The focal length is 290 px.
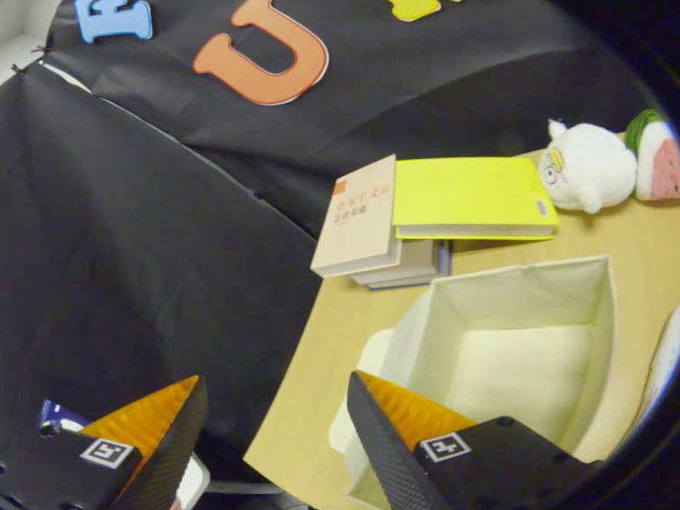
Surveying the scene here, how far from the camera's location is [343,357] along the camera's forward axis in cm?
49.5

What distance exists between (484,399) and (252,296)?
0.72m

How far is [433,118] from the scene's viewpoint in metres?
0.54

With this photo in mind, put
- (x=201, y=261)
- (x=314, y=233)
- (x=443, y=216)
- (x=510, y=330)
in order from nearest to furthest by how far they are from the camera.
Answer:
(x=510, y=330) < (x=443, y=216) < (x=201, y=261) < (x=314, y=233)

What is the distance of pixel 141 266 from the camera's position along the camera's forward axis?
618mm

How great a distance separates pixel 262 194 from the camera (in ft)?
2.76

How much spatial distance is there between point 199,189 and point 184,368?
59.9 centimetres

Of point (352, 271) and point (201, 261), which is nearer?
point (352, 271)

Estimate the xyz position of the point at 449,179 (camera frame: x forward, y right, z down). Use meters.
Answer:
(0.463, 0.197, -0.148)

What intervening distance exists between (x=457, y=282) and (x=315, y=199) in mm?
605

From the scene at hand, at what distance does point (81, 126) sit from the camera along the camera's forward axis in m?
0.48

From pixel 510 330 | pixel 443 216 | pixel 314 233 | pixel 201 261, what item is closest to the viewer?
pixel 510 330

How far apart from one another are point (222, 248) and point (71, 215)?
45.4 centimetres

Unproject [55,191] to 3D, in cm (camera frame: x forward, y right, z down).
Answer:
(44.0, -69.8, -20.2)

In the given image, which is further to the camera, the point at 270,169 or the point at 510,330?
the point at 270,169

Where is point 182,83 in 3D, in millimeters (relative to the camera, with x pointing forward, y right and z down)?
(527, -363, -517)

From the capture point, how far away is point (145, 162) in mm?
625

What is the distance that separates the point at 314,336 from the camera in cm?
57.6

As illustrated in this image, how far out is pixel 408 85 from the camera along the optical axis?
0.48 metres

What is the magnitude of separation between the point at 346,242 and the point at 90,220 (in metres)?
0.63

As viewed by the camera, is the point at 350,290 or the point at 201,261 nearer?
the point at 350,290

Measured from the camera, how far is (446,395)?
1.052 ft

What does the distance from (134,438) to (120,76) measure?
94.6 centimetres
